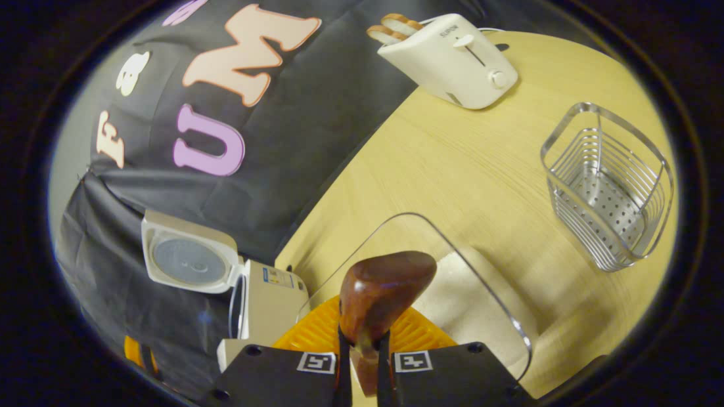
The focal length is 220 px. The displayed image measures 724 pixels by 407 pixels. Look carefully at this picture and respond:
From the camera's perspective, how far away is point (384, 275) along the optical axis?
7.2 cm

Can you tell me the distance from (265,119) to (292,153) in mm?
157

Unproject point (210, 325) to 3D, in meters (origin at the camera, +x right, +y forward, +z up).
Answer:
(-0.706, 0.617, -0.630)

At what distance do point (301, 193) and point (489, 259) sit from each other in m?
0.661

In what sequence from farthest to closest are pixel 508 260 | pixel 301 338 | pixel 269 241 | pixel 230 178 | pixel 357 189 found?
pixel 269 241 → pixel 230 178 → pixel 357 189 → pixel 508 260 → pixel 301 338

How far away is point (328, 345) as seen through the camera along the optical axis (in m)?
0.076

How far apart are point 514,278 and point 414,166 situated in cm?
26.3

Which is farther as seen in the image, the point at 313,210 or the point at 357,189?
the point at 313,210

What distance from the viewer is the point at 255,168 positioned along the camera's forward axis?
2.078 ft

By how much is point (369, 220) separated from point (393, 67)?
1.600 feet

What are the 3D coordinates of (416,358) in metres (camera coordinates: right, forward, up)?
(0.021, 0.060, -0.070)

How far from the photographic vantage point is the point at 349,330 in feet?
0.268

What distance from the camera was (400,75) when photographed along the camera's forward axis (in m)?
0.497

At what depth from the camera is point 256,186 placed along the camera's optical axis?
670 mm

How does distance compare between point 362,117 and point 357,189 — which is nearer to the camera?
point 357,189

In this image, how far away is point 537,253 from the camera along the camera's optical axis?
0.148 metres

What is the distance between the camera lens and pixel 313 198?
764 millimetres

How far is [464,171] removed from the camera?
0.268 metres

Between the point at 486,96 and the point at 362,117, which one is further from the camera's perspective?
the point at 362,117

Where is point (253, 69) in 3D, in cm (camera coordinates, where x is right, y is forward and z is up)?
(-31.3, 42.7, 44.3)

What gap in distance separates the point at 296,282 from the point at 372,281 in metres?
0.360

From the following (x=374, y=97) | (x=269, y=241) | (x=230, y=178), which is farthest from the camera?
(x=269, y=241)

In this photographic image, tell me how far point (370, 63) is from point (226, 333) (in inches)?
51.04
